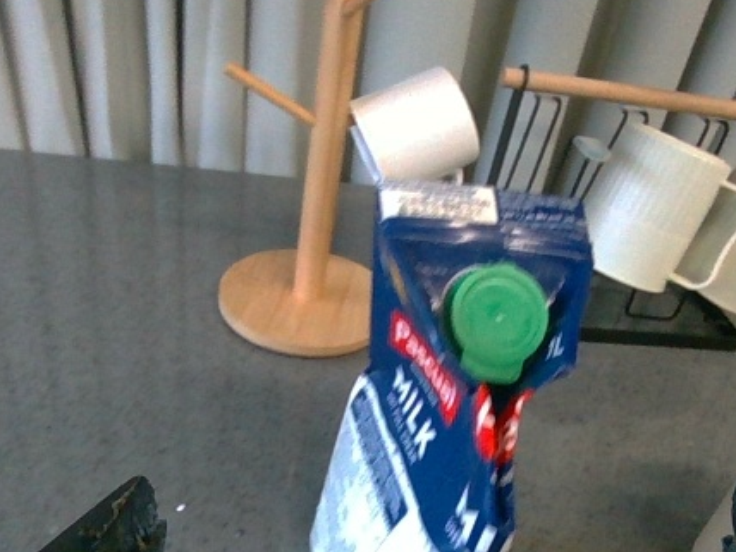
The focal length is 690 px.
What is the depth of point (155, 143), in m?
0.659
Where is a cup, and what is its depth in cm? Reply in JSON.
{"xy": [656, 190], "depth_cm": 44.7}
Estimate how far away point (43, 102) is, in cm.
61.4
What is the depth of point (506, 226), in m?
0.214
